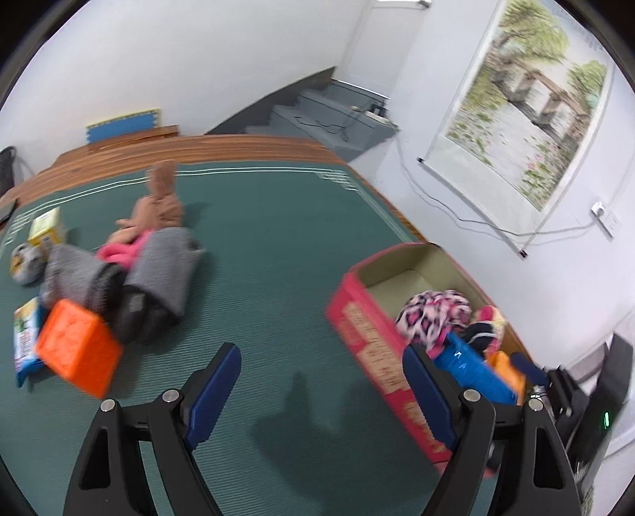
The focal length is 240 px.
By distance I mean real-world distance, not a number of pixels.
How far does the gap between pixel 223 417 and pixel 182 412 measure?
117 millimetres

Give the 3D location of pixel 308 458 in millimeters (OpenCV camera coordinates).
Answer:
(-10, 139, 153)

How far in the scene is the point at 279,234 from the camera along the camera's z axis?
12.27 inches

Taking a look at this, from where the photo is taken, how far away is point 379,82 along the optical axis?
1.296 meters

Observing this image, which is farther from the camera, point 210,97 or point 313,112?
point 313,112

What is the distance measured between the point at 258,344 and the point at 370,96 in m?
1.845

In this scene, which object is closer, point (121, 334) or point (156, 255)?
point (121, 334)

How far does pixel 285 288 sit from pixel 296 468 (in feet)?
0.581

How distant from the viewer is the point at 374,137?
4.188 feet

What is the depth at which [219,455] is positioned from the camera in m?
0.134

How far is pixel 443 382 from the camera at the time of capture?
0.256 ft

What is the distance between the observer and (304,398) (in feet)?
0.614

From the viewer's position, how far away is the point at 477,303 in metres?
0.276

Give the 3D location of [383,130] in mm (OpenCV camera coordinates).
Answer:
(376, -903, 1246)

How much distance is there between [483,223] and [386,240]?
0.984 metres

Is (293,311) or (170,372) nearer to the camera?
(170,372)

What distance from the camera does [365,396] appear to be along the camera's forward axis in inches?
7.98
